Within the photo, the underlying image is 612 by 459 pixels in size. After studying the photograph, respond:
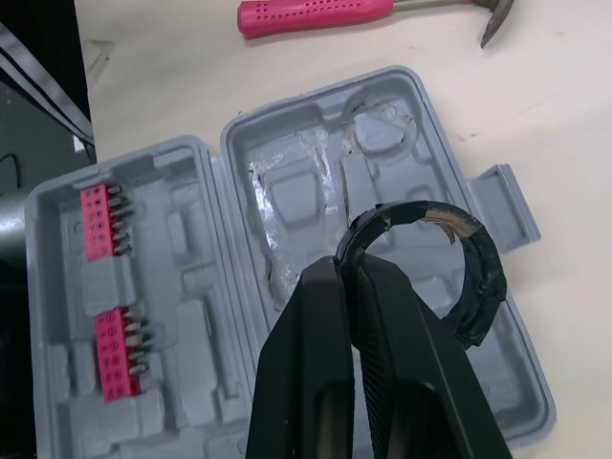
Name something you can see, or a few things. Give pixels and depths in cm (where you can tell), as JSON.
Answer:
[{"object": "open grey plastic tool case", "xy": [183, 354], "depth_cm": 20.2}, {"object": "black ring-shaped tape roll", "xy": [484, 278]}]

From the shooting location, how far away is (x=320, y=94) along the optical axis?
224mm

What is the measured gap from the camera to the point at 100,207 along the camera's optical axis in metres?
0.23

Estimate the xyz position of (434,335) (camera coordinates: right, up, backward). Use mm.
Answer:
(22, -19, -65)

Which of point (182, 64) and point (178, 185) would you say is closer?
point (178, 185)

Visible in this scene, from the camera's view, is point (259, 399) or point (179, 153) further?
point (179, 153)

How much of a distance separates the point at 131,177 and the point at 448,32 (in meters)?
0.23

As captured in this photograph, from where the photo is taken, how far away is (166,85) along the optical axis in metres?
0.27

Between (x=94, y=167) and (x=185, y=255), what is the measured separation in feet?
0.27

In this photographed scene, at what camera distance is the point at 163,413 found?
7.57 inches

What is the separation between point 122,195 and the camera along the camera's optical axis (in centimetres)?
23.5

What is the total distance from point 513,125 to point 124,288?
0.25m

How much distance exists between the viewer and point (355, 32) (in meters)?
0.26

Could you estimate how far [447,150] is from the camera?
0.686ft

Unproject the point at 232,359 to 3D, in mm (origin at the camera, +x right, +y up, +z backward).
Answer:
(-39, -68, -196)

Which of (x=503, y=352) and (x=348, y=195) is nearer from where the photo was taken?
(x=503, y=352)

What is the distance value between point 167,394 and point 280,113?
17.0 centimetres

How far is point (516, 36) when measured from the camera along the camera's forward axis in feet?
0.80
